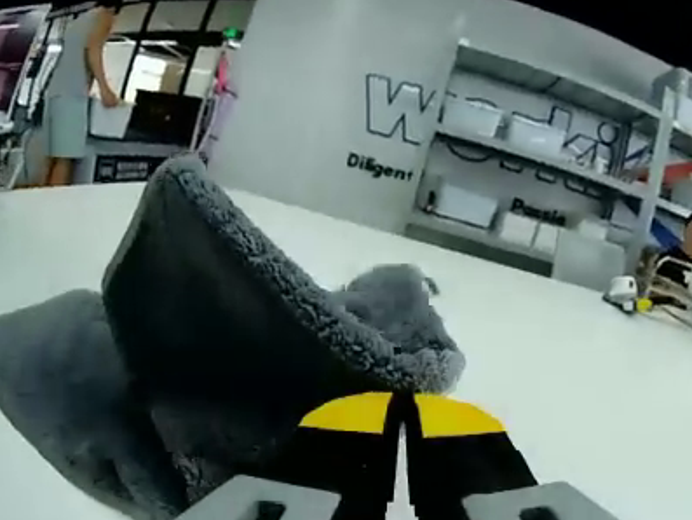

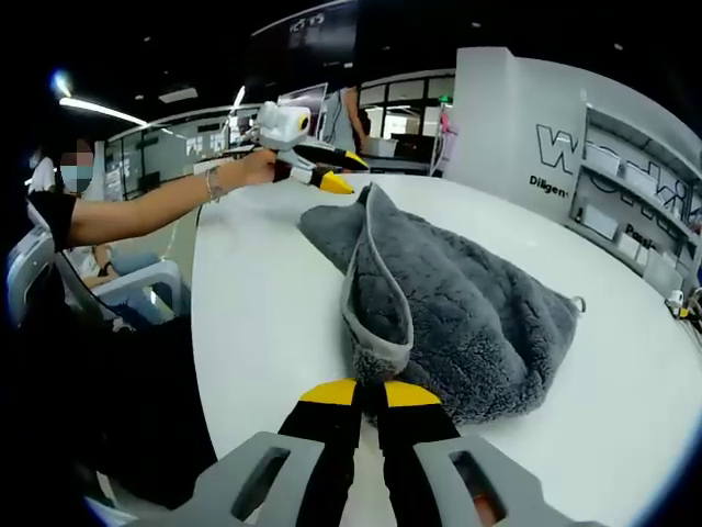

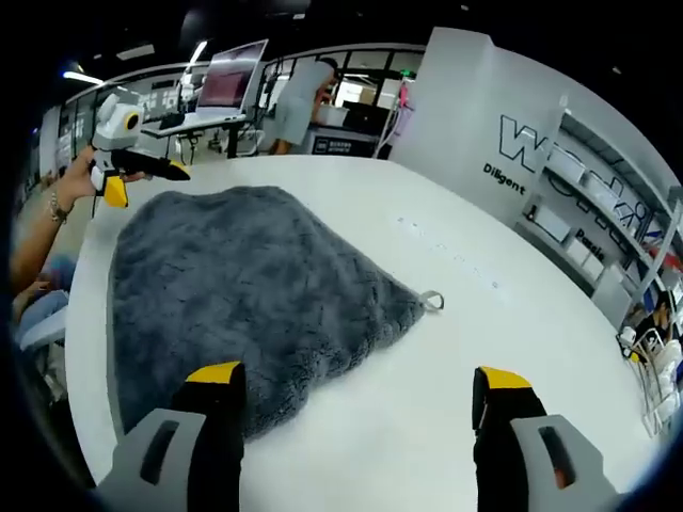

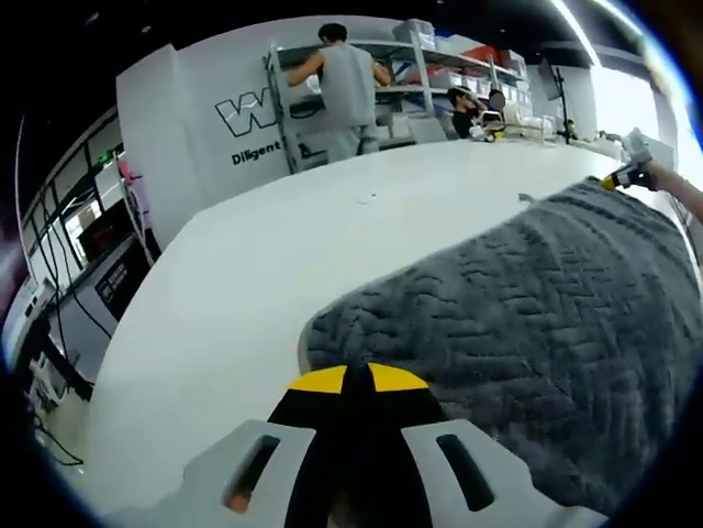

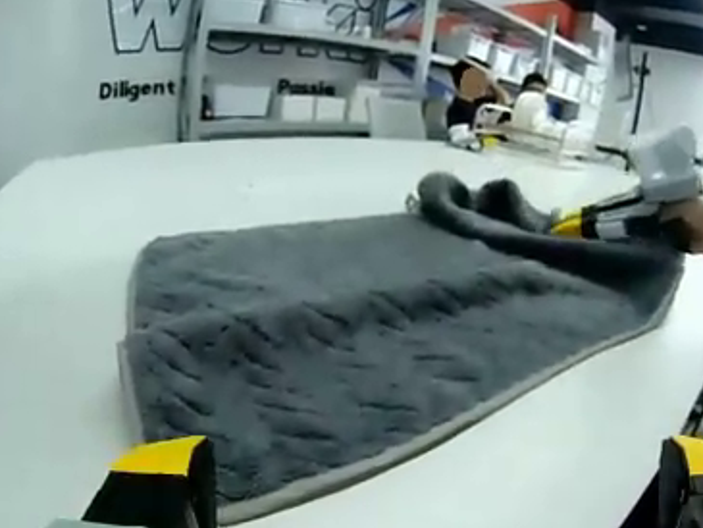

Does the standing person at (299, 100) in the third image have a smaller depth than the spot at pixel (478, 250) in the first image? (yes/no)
yes
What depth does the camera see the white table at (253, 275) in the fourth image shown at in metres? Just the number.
0.24
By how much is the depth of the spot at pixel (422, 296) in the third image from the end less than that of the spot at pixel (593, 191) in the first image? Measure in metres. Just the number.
2.06
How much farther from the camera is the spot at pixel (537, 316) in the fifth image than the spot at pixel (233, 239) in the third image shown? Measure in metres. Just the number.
0.04
